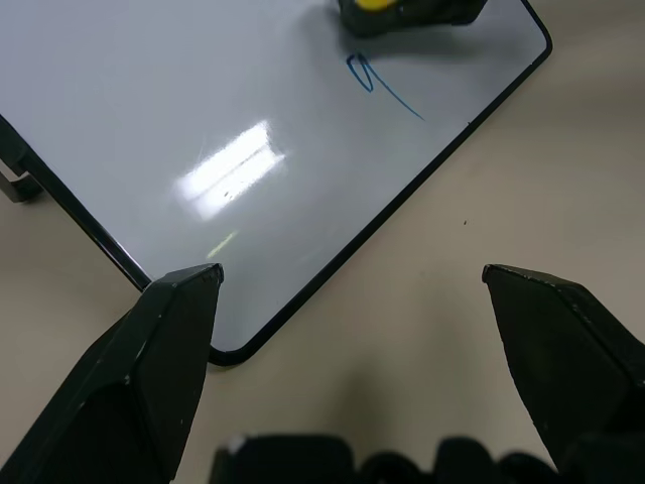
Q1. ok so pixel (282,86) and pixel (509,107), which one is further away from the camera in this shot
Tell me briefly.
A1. I think pixel (509,107).

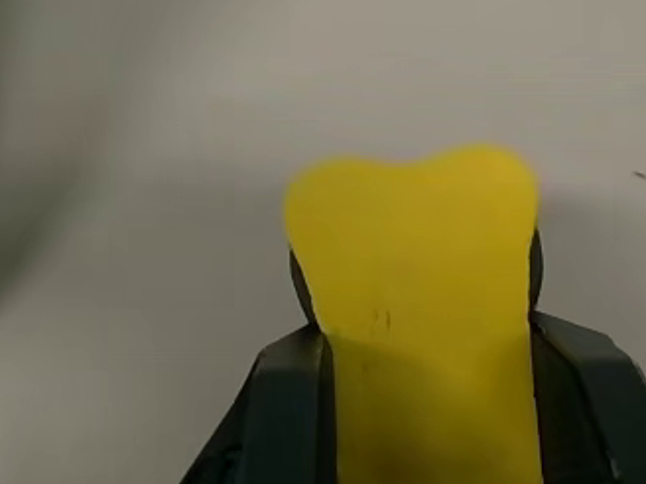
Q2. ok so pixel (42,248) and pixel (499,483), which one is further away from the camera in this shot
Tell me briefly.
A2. I think pixel (42,248).

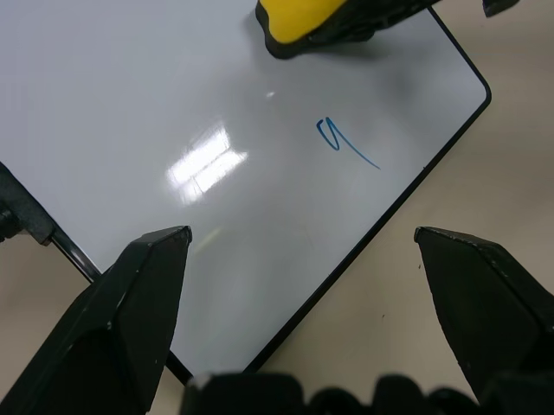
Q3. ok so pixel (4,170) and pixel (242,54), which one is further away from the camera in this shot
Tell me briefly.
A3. I think pixel (242,54).

